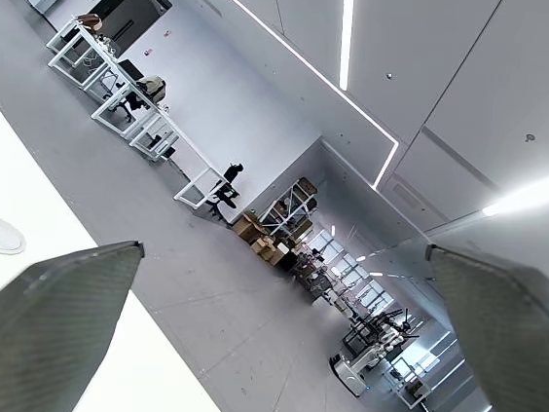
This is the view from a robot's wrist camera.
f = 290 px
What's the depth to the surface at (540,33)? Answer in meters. Maybe 1.592m.
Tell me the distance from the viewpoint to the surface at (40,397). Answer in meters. About 0.054m.
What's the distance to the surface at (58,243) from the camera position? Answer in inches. Somewhere near 15.3in.
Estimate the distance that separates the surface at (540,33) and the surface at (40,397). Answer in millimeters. Best guess: 2348mm.
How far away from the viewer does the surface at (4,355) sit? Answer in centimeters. Around 4.7cm.
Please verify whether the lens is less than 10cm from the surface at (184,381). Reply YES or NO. NO
